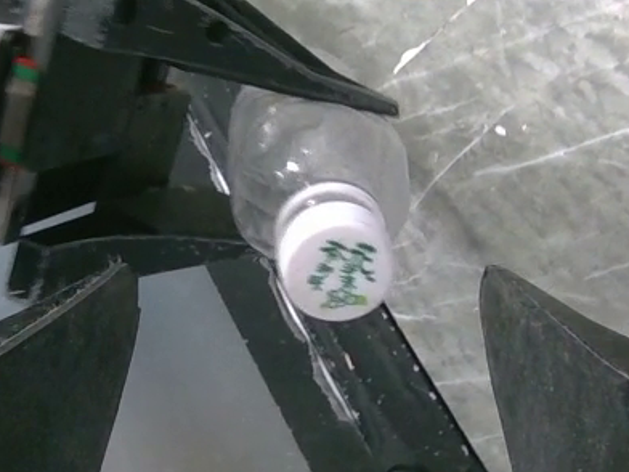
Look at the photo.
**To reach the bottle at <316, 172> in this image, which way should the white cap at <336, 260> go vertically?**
Up.

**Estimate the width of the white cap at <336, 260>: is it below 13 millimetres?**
No.

